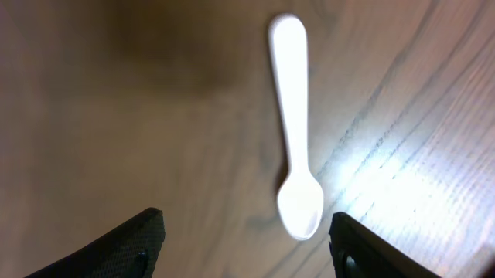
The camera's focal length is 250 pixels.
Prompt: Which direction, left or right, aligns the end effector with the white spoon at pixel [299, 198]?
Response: right

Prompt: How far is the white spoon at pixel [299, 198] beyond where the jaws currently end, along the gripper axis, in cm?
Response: 9 centimeters

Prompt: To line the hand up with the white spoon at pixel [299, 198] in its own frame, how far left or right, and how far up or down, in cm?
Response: right: 4 centimeters; down: 5 centimeters

